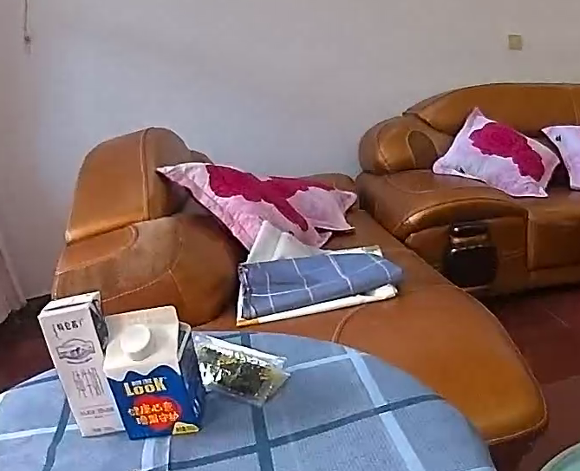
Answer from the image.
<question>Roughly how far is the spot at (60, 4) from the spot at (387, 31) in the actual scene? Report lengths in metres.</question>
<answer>1.71</answer>
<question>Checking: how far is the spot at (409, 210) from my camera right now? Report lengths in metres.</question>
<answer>1.93</answer>
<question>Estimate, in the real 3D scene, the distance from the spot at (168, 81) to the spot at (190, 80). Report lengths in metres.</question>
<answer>0.11</answer>
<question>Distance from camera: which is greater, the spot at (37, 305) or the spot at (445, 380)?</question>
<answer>spot at (37, 305)</answer>
